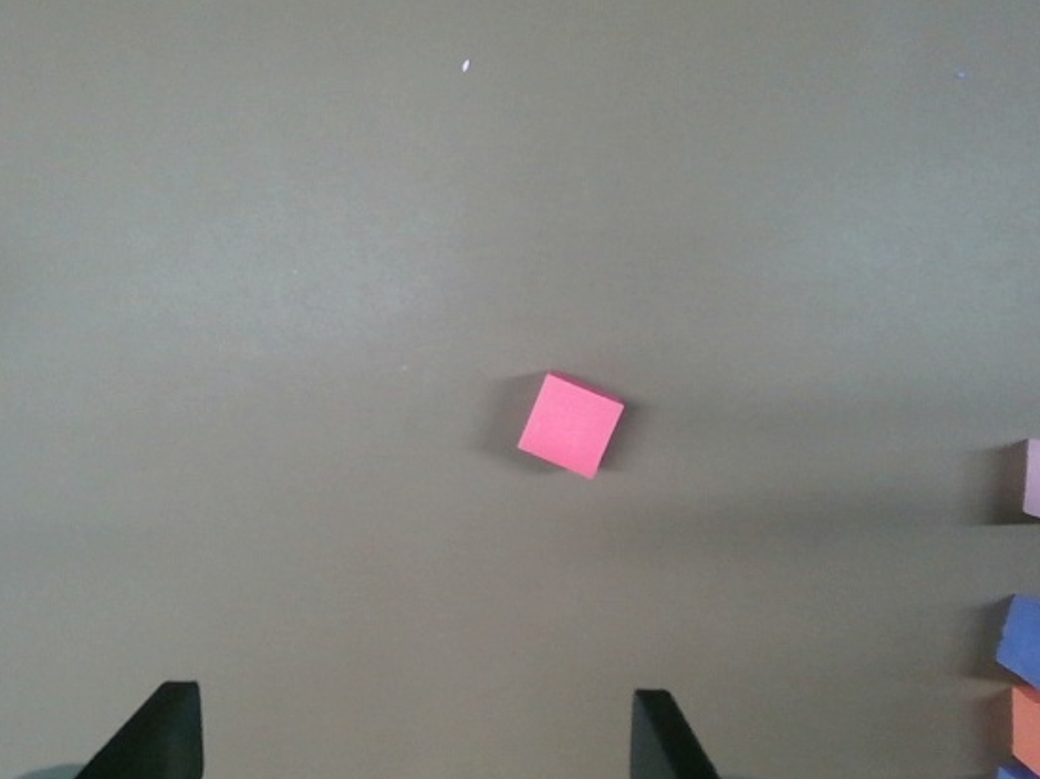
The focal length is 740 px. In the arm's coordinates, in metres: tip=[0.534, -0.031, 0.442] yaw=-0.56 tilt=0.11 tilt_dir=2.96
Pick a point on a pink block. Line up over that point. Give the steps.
Pink block: pixel (573, 418)
Where the gripper would land: (504, 456)
Offset right in the picture: about 0.053 m
Offset up in the picture: about 0.036 m
Picture right, in the arm's axes = (cos(yaw), sin(yaw)) = (cos(-0.56), sin(-0.56)) = (0.847, -0.531)
Picture up, in the arm's axes = (-sin(yaw), cos(yaw)) = (0.531, 0.847)
Move = offset right * picture right + offset up * picture up = 0.053 * (0.847, -0.531) + 0.036 * (0.531, 0.847) = (0.064, 0.002) m
Target = tip + move = (0.534, -0.031) + (0.064, 0.002) = (0.598, -0.029) m
Distance to move = sqrt(0.064^2 + 0.002^2) = 0.064 m
Lined up already (within 0.02 m)? 0.064 >= 0.02, so no
